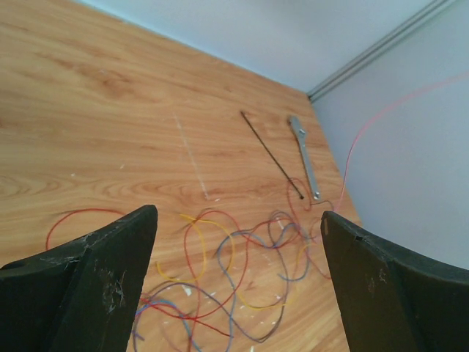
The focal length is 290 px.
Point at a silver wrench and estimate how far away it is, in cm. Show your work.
Pixel: (300, 133)
Edges: (293, 115), (320, 196)
Size in the image = √((320 − 293)² + (196 − 115)²) = 85 px
Real size ≈ 23.6 cm
Distance from the camera = focal length × real size / size in the image = 290 × 23.6 / 85 = 80.5 cm
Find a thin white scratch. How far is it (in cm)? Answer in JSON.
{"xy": [176, 119], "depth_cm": 50.5}
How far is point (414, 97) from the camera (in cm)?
80.7
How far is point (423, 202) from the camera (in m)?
0.790
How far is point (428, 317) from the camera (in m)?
0.064
